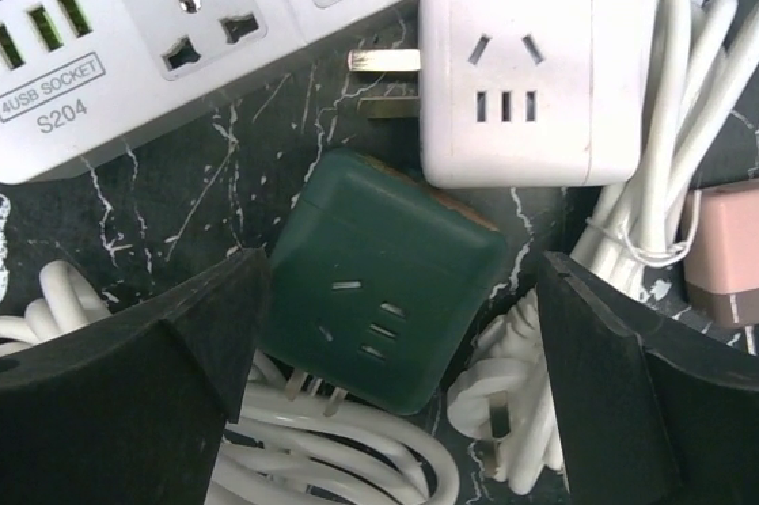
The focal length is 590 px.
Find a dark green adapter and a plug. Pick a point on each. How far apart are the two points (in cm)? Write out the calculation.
Dark green adapter: at (390, 258), depth ≈ 15.3 cm
Plug: at (756, 264), depth ≈ 18.9 cm
Gap in the image plane ≈ 11.6 cm
Depth gap = 18.9 - 15.3 = 3.6 cm
Straight-line distance = √(gap in the image plane² + depth gap²) = √(11.6² + 3.6²) = 12.1 cm
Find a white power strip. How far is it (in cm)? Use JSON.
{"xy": [129, 44], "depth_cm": 17.0}
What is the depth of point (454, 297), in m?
0.154
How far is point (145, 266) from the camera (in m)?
0.208
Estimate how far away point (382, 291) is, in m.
0.154
